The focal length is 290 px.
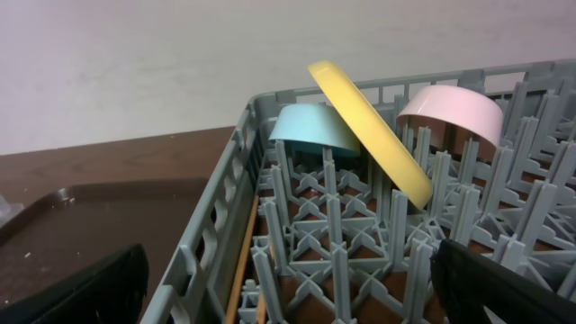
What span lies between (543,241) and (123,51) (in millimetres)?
677

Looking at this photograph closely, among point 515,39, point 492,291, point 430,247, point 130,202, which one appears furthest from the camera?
point 515,39

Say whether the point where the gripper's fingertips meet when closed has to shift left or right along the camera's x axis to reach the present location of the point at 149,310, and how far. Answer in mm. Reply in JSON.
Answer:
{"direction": "left", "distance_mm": 74}

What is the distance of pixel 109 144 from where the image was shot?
0.634 metres

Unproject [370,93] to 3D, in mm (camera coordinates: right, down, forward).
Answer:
(137, -109, 469)

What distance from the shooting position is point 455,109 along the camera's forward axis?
0.997 ft

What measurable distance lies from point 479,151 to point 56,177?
67.8 centimetres

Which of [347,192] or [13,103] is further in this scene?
[13,103]

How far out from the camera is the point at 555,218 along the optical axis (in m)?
0.287

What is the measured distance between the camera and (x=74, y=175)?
531mm

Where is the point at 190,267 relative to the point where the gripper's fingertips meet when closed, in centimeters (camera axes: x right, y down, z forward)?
(-6.4, 3.8, 10.3)

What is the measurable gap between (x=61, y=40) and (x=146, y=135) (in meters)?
0.227

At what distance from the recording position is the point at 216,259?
238mm

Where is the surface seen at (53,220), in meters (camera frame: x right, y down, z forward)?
(-0.333, 0.087, 0.415)

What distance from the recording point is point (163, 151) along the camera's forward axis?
0.563 meters

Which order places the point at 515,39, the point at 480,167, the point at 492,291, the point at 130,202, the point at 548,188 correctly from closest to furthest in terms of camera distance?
the point at 492,291 < the point at 548,188 < the point at 480,167 < the point at 130,202 < the point at 515,39

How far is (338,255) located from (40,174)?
2.040 ft

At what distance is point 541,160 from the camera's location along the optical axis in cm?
36.3

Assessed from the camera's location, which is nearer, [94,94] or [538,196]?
[538,196]

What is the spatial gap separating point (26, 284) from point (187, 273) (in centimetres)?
26.0

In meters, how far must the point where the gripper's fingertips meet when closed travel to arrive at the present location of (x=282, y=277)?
0.194

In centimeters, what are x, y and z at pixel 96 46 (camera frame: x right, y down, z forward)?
(-35.6, -21.6, 54.7)

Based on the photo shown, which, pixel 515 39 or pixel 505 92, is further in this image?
pixel 515 39

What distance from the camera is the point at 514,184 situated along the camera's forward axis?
0.335 m

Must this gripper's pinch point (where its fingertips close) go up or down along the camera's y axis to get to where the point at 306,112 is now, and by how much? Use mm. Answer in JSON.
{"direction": "up", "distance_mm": 90}

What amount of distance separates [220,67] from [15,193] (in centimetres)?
42.1

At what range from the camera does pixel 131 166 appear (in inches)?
20.75
